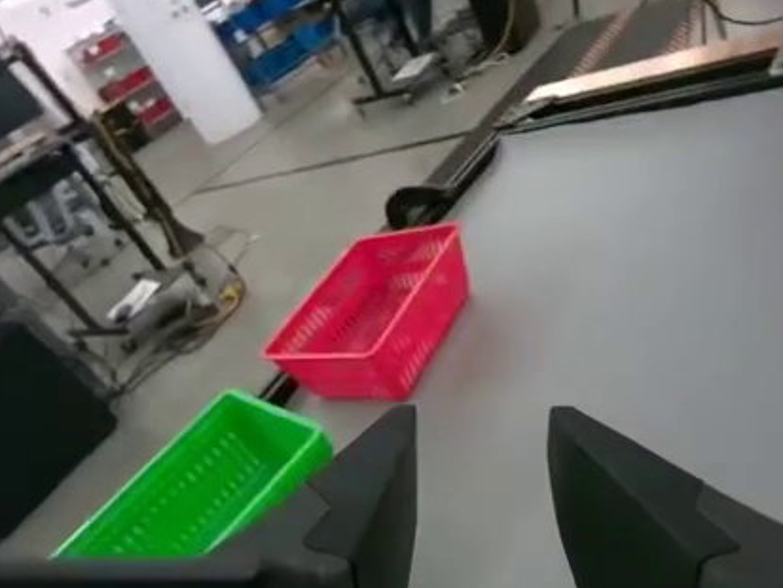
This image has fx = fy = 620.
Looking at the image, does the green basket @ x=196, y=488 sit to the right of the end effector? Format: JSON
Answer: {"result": false}
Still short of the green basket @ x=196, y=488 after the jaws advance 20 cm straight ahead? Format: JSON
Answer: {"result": true}
